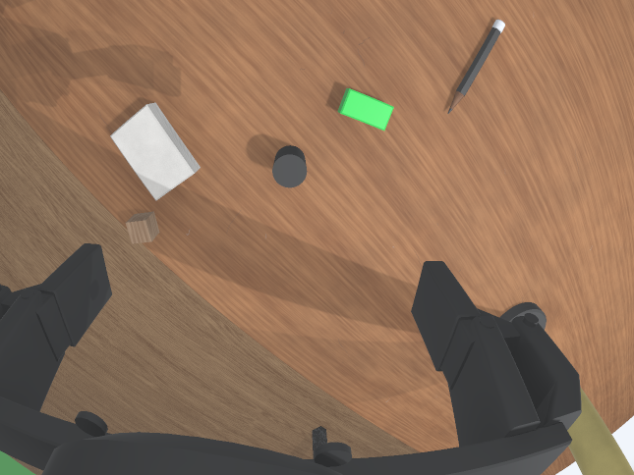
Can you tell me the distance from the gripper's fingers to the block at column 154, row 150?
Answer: 0.228 m
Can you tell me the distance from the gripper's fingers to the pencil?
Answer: 0.299 m
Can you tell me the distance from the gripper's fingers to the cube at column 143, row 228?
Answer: 0.251 m
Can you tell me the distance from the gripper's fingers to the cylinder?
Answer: 0.182 m
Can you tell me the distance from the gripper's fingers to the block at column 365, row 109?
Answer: 0.220 m
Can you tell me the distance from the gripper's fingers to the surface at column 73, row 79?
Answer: 0.320 m
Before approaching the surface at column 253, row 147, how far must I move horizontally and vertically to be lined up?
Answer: left by 0.027 m, up by 0.002 m
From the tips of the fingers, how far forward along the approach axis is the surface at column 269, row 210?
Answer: 0.223 m
